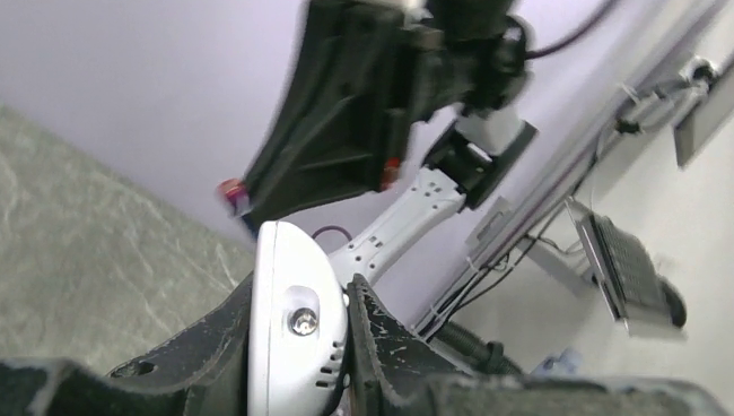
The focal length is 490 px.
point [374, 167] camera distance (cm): 28.0
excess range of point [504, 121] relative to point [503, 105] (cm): 15.1
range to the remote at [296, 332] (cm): 9.0
